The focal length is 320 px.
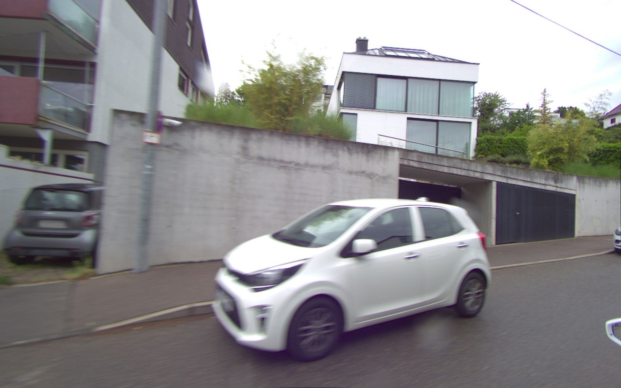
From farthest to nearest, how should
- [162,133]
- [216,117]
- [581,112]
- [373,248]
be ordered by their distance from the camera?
[581,112]
[216,117]
[162,133]
[373,248]

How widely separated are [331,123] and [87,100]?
7662 mm

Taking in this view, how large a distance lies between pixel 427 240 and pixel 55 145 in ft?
37.1

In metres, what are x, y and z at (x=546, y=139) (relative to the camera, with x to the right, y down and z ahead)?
(12.81, -2.99, 17.47)

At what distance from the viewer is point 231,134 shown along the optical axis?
6792mm

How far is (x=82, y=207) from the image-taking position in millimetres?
5874

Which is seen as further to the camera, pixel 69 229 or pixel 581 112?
pixel 581 112

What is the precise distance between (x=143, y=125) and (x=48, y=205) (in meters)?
2.20

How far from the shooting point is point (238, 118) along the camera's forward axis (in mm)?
8034

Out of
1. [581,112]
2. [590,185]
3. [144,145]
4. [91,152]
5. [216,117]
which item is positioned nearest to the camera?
[144,145]

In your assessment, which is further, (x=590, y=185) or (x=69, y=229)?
(x=590, y=185)

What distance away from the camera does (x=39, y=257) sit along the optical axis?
21.0ft

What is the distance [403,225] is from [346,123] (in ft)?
20.1

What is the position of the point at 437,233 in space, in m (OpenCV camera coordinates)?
(1.56, 0.44, 4.00)

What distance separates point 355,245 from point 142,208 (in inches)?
164

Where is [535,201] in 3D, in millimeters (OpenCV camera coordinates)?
(8992, 222, 12868)

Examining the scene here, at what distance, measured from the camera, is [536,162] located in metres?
17.0

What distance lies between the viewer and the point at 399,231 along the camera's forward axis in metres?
3.78

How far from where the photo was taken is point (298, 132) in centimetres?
873

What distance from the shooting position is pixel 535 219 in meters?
12.9

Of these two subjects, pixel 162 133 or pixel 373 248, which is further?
pixel 162 133

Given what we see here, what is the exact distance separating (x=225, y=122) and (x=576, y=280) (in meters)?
8.19

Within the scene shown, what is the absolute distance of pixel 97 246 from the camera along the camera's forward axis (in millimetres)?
5555
